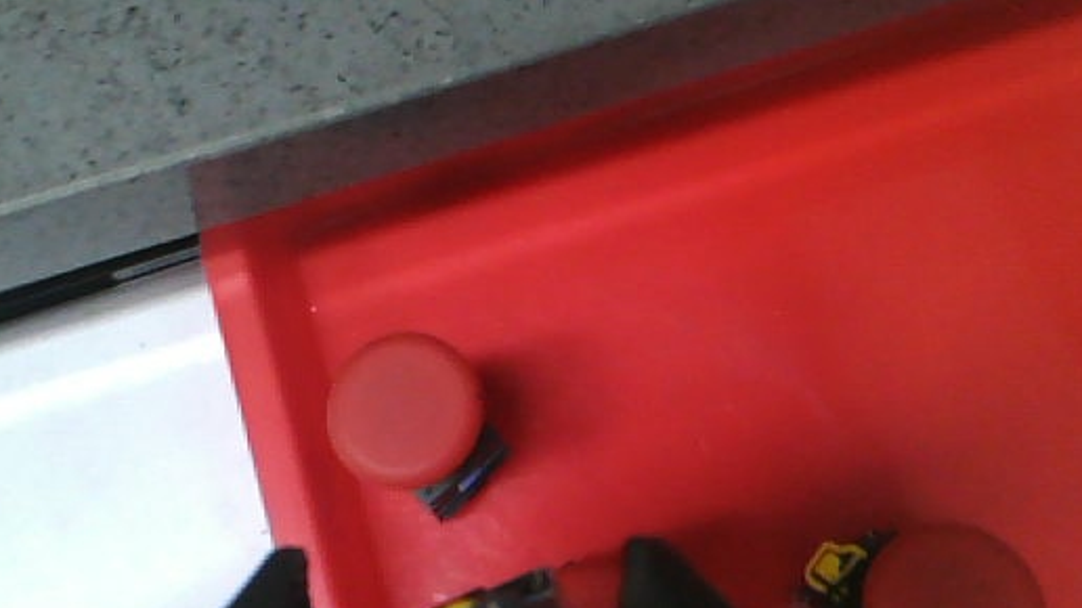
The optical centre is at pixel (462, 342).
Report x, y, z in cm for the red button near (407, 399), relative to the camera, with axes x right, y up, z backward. -1.3, -1.4, -24.8
